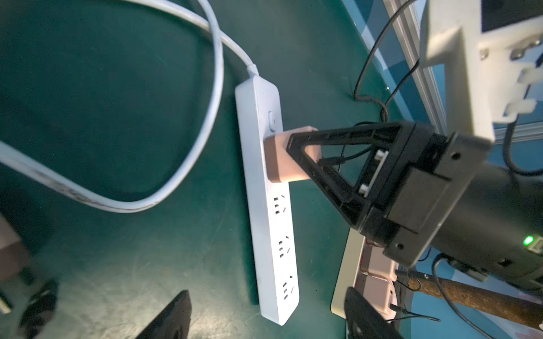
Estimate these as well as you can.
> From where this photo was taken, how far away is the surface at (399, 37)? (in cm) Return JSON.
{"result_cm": 35.2}
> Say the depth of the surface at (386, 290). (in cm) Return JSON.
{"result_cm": 26.9}
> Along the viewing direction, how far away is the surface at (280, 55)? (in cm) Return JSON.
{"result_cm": 23.6}
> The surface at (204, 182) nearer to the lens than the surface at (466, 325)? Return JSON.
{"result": true}
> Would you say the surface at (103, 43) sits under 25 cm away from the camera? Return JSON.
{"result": true}
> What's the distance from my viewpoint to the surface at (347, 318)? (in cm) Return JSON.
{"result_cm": 8.8}
